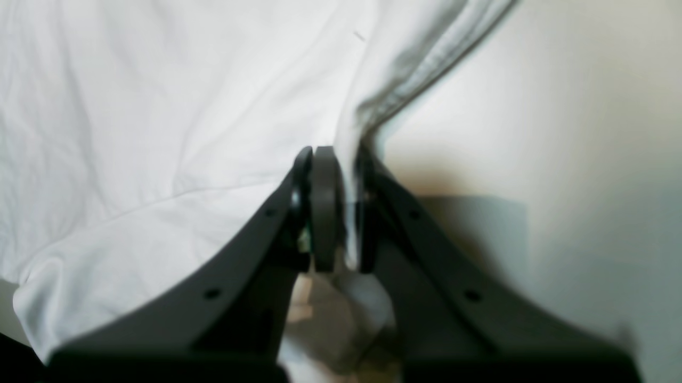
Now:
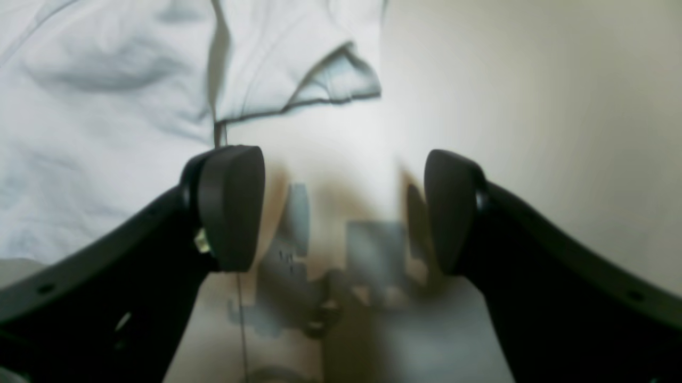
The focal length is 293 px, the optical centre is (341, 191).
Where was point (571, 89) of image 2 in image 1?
out of view
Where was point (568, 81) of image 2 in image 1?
out of view
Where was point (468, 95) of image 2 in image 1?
out of view
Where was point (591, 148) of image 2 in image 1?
out of view
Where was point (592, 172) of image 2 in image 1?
out of view
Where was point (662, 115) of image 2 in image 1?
out of view
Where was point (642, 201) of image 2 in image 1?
out of view
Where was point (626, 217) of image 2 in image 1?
out of view
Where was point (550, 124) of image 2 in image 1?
out of view
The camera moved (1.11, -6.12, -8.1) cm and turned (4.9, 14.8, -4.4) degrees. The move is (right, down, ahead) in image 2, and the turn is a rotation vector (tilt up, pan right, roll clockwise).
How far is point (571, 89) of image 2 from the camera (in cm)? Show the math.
Same point in image 1: out of view, so can't triangulate
Estimated depth ≈ 18.4 cm
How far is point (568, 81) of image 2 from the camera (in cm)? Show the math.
Same point in image 1: out of view, so can't triangulate
Estimated depth ≈ 18.4 cm
